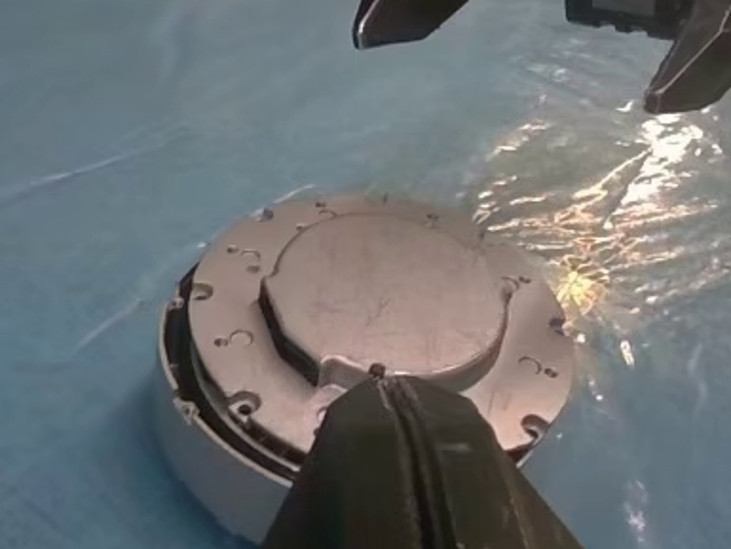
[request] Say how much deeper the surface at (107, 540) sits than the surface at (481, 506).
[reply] 105mm.
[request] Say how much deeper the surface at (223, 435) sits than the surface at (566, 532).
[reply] 74mm.
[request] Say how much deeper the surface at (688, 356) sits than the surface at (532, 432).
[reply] 131mm.
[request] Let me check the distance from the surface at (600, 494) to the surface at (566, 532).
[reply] 162mm.
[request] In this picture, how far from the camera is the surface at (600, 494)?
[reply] 219mm.
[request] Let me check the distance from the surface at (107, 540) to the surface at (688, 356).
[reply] 212mm.
